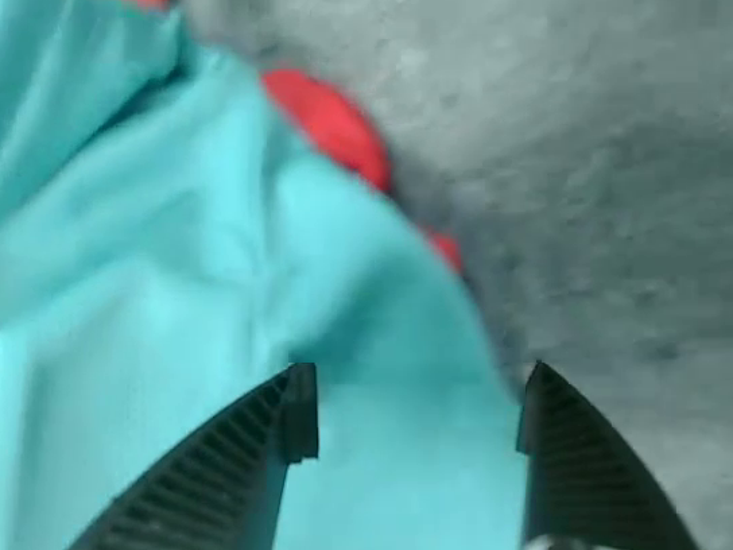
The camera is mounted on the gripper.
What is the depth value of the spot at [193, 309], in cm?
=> About 11.2 cm.
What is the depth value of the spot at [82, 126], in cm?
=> About 10.3 cm.
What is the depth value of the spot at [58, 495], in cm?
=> About 10.7 cm.
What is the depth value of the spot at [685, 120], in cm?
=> About 12.6 cm.
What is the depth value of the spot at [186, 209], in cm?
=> About 11.4 cm.
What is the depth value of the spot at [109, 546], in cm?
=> About 8.2 cm.
